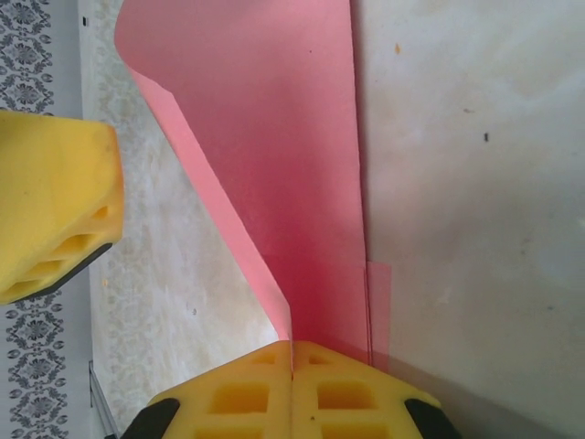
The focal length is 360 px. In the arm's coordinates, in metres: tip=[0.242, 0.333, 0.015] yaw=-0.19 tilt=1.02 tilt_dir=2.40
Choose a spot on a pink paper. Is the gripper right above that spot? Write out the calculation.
Pink paper: at (244, 81)
Going straight down, the gripper lands at: (319, 352)
Gap right in the picture ≈ -0.003 m
Gap up in the picture ≈ 0.071 m
Picture right, in the arm's axes = (cos(yaw), sin(yaw)) = (cos(-0.19), sin(-0.19)) = (0.982, -0.189)
Picture up, in the arm's axes = (-sin(yaw), cos(yaw)) = (0.189, 0.982)
Move = gap right × picture right + gap up × picture up = -0.003 × (0.982, -0.189) + 0.071 × (0.189, 0.982) = (0.010, 0.070) m
New position = tip + move = (0.242, 0.333) + (0.010, 0.070) = (0.252, 0.403) m
Length of the move = √(0.010² + 0.070²) = 0.071 m
Lined up (within 0.02 m)? 0.071 ≥ 0.02, so no
